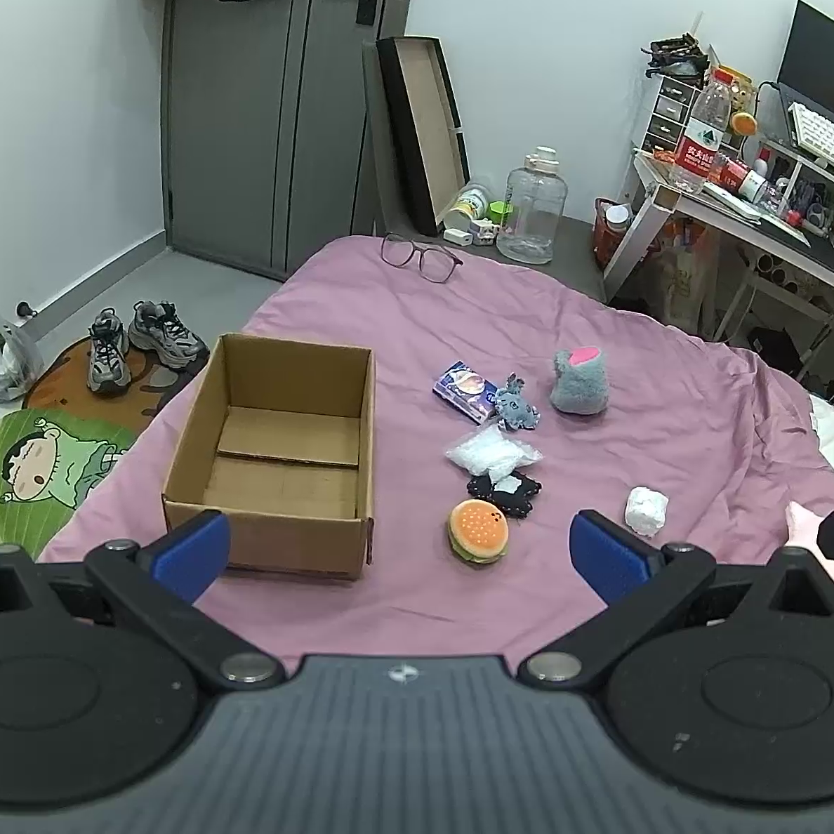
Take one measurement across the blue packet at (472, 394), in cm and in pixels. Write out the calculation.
Real size ≈ 7.1 cm
Opposite edges: (443, 373), (493, 410)
Size in pixels = √((493 − 443)² + (410 − 373)²) = 62 px
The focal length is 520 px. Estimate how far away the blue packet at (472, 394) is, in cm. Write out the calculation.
Depth = focal length × real size / size in pixels = 520 × 7.1 / 62 = 59.5 cm
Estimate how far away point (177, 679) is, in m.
0.053
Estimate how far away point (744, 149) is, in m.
0.910
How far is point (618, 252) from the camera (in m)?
0.927
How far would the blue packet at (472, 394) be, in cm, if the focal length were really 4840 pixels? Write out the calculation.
Depth = focal length × real size / size in pixels = 4840 × 7.1 / 62 = 554.3 cm
